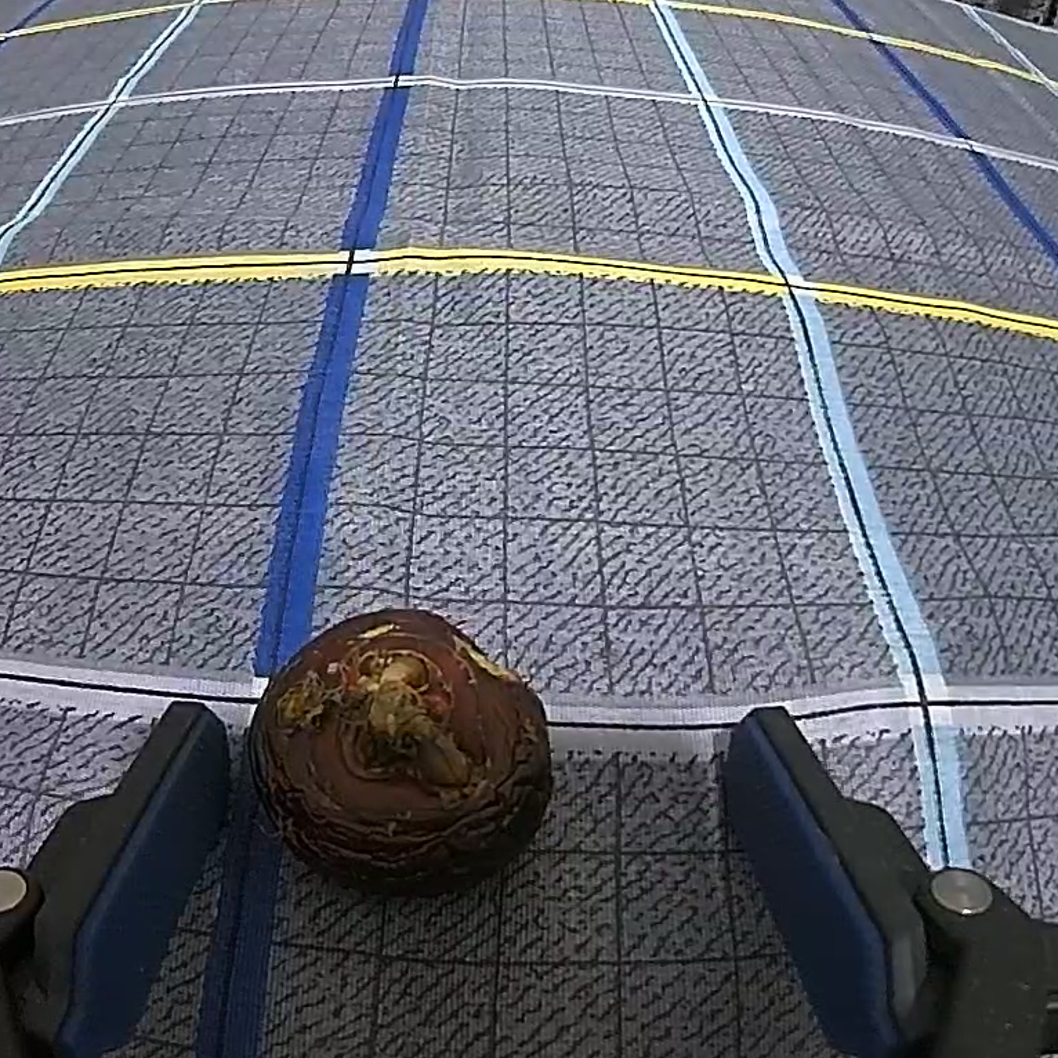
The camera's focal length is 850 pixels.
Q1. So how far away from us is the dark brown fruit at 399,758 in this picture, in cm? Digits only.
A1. 10

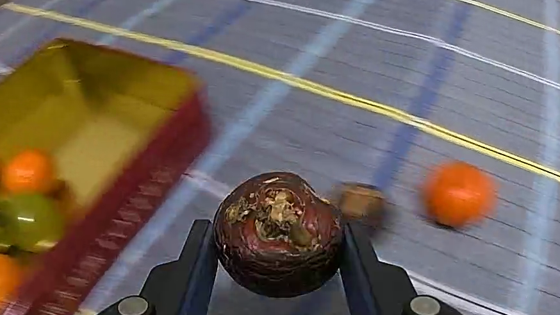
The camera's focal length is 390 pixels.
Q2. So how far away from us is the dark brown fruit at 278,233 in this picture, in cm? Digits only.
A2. 10

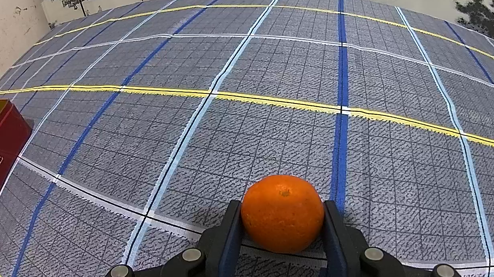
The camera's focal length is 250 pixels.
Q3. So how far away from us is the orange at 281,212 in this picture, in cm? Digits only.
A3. 10

